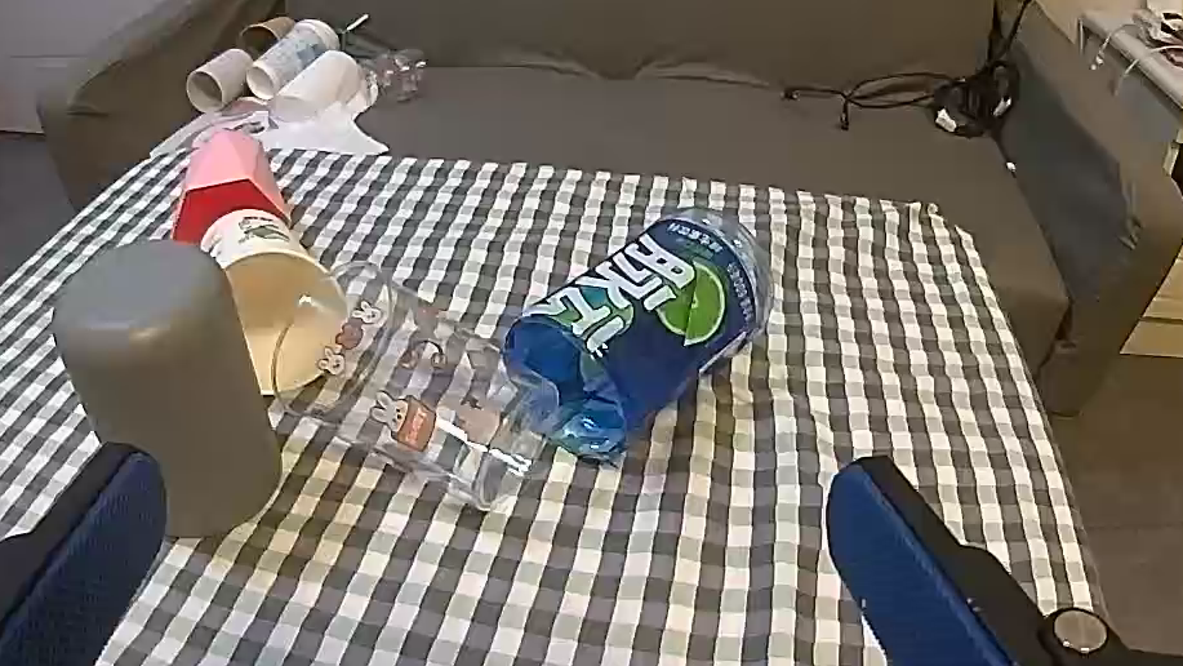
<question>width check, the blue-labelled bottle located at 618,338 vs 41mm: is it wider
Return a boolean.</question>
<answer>true</answer>
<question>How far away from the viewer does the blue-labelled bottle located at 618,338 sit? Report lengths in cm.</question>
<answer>The camera is 28.3cm from the blue-labelled bottle located at 618,338.</answer>
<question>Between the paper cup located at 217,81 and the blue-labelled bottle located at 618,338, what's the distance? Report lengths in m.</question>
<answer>I get 0.977m.</answer>
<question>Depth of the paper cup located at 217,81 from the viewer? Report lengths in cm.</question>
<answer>Approximately 110.9cm.</answer>
